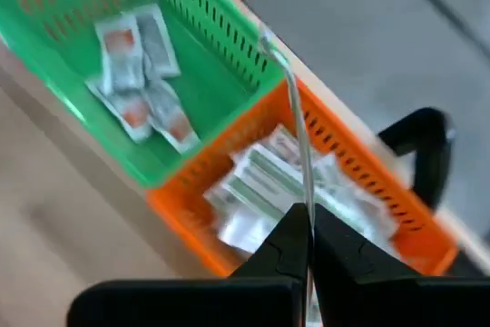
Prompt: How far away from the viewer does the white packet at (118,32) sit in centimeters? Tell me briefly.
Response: 21.6 centimeters, roughly.

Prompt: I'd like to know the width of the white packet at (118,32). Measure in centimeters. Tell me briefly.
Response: That'd be about 3.0 centimeters.

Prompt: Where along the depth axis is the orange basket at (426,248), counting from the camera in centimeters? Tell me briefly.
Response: Roughly 18.5 centimeters from the viewpoint.

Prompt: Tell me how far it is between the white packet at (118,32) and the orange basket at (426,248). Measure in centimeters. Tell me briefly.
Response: Looks like 26.3 centimeters.

